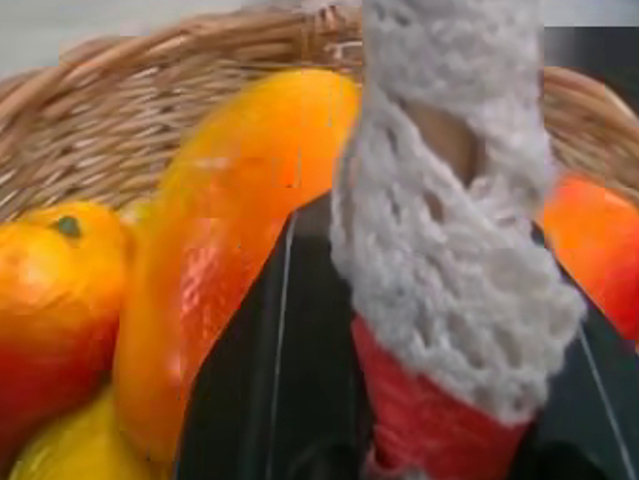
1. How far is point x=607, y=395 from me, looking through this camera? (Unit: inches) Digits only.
2.4
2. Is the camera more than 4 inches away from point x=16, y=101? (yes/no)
Yes
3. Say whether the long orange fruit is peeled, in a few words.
No, it isn't peeled.
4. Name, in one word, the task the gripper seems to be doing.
Grasping
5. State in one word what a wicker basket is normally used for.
Storage
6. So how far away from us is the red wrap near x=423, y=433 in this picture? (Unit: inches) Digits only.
2.4
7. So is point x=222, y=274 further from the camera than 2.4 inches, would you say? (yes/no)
Yes
